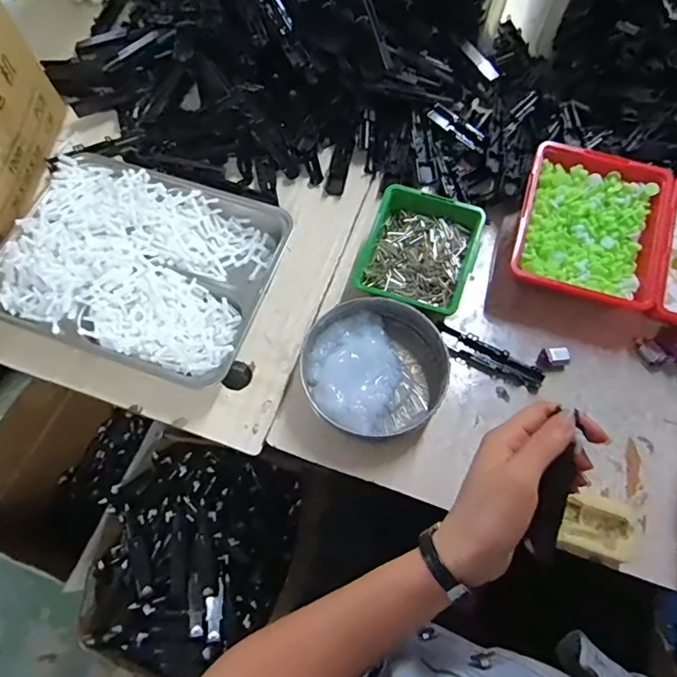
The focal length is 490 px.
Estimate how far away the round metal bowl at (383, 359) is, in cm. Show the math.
Opposite edges: (299, 366), (450, 366)
Real size ≈ 14.9 cm
Size in pixels = 450 - 299 = 151 px
Depth = focal length × real size / size in pixels = 490 × 14.9 / 151 = 48.4 cm
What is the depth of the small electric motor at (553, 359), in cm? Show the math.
Opposite edges: (536, 359), (570, 359)
Real size ≈ 3.5 cm
Size in pixels = 570 - 536 = 34 px
Depth = focal length × real size / size in pixels = 490 × 3.5 / 34 = 50.4 cm
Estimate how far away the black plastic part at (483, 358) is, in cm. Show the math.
Opposite edges: (436, 326), (543, 380)
Real size ≈ 12.4 cm
Size in pixels = √((543 - 436)² + (380 - 326)²) = 120 px
Depth = focal length × real size / size in pixels = 490 × 12.4 / 120 = 50.6 cm
